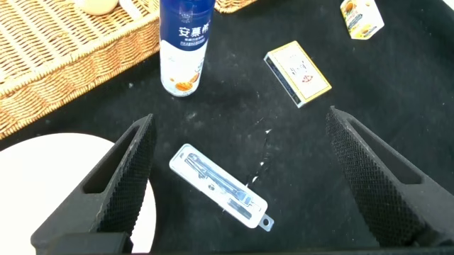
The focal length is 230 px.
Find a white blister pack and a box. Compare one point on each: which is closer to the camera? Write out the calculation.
White blister pack: at (191, 165), depth ≈ 27.1 cm
Box: at (301, 78), depth ≈ 34.6 cm
Depths: 27.1 < 34.6
Closer to the camera: white blister pack
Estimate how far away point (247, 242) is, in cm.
26.2
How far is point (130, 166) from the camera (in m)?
0.09
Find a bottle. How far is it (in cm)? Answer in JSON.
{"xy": [186, 14], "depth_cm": 18.2}
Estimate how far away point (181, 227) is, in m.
0.25
